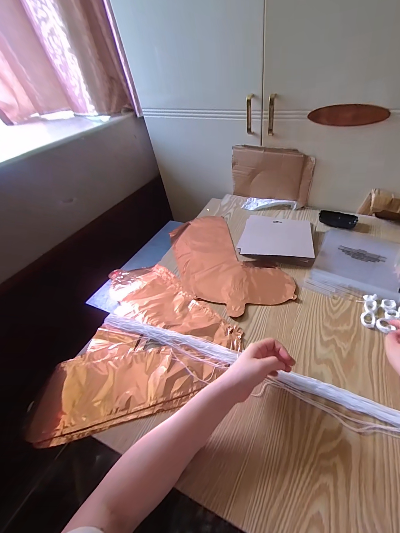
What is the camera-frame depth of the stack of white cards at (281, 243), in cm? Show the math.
Edge pixels: (237, 244), (314, 252)
True span across the view ≈ 22.6 cm
Span in the image = √((314 - 237)² + (252 - 244)²) = 77 px
Focal length ≈ 230 px
Distance = focal length · true span / span in the image = 230 · 22.6 / 77 = 67.5 cm
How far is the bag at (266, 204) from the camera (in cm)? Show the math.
Edge pixels: (242, 204), (296, 204)
True span across the view ≈ 19.0 cm
Span in the image = 296 - 242 = 54 px
Distance = focal length · true span / span in the image = 230 · 19.0 / 54 = 80.9 cm
